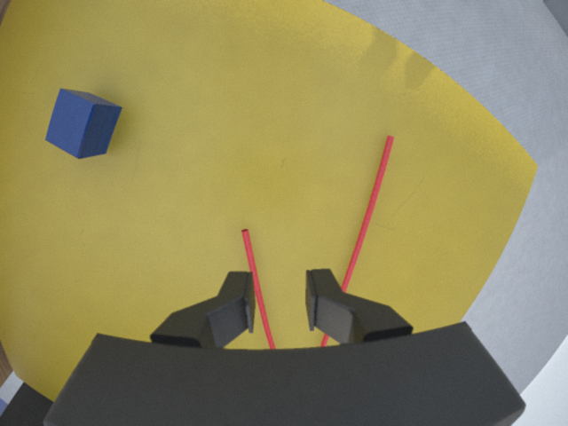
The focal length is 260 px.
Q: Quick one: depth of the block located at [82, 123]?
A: Close to 13 centimeters.
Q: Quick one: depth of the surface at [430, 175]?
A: Close to 20 centimeters.
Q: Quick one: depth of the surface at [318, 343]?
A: Close to 24 centimeters.
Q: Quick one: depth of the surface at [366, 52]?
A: Close to 17 centimeters.
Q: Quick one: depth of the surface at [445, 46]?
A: Close to 82 centimeters.
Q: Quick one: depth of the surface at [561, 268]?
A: Close to 132 centimeters.
